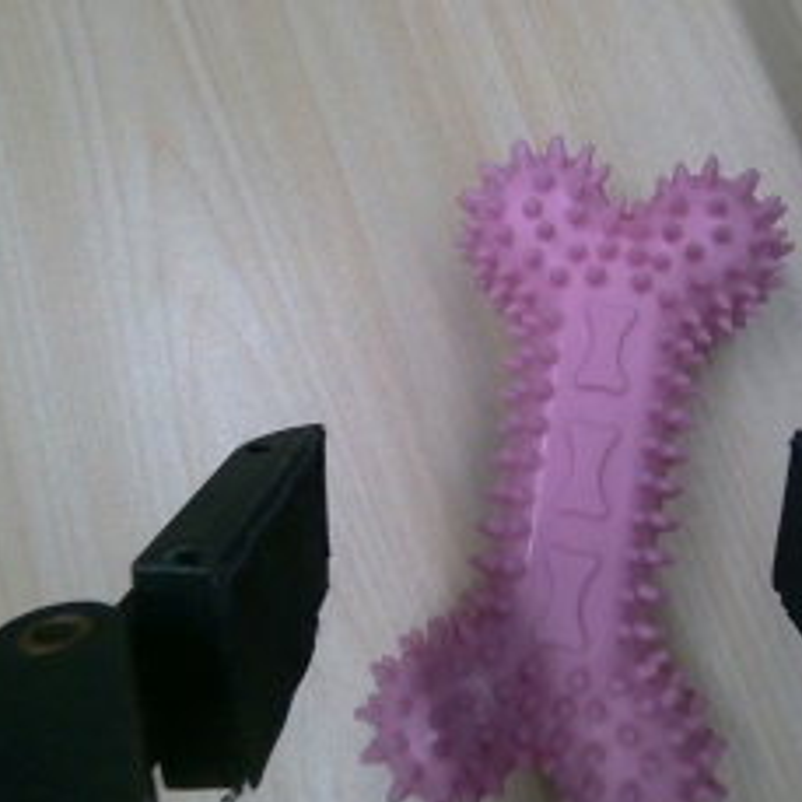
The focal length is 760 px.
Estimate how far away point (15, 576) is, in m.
0.15
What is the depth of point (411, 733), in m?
0.12
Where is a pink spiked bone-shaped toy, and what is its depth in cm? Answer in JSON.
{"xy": [534, 684], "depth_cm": 11.7}
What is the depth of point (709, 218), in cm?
12.9
